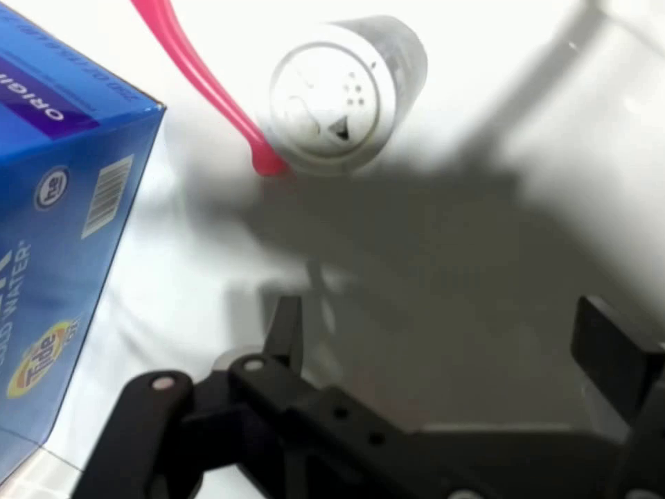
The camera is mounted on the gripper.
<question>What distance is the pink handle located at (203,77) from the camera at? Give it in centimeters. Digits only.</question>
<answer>23.8</answer>
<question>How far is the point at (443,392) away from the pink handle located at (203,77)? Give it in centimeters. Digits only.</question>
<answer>21.1</answer>
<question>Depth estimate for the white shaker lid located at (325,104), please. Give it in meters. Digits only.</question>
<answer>0.144</answer>
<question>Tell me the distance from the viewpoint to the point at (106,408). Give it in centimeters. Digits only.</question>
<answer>36.2</answer>
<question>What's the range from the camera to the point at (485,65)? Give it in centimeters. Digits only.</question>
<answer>21.5</answer>
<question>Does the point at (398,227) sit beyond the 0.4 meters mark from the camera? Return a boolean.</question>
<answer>false</answer>
